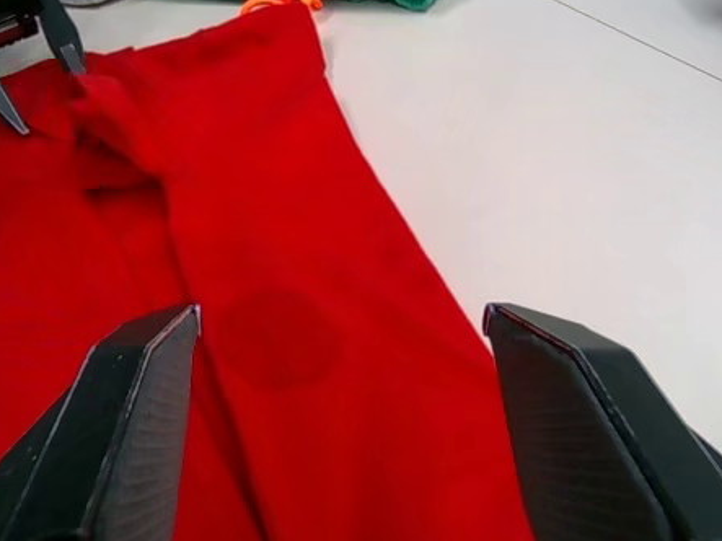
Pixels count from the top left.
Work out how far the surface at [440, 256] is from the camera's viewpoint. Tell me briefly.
About 25.1 cm from the camera.
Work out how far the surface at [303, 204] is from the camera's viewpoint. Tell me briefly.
About 26.6 cm from the camera.
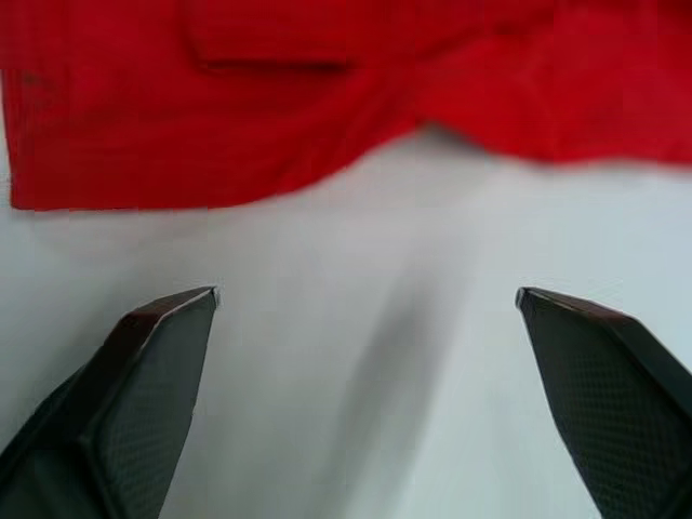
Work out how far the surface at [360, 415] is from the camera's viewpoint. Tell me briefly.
About 11.7 cm from the camera.
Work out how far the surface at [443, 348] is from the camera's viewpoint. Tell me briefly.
About 12.9 cm from the camera.
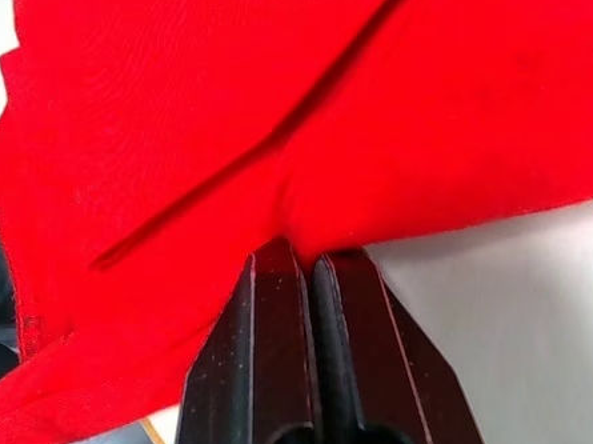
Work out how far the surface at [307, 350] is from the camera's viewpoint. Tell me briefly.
About 6.5 cm from the camera.
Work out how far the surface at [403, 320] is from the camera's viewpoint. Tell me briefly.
About 7.1 cm from the camera.
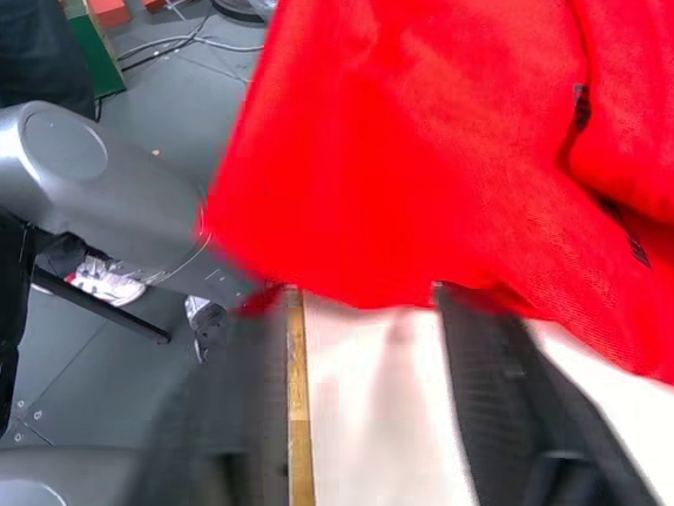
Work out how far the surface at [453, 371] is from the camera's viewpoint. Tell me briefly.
About 8.5 cm from the camera.
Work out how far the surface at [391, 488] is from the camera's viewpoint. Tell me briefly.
About 10.5 cm from the camera.
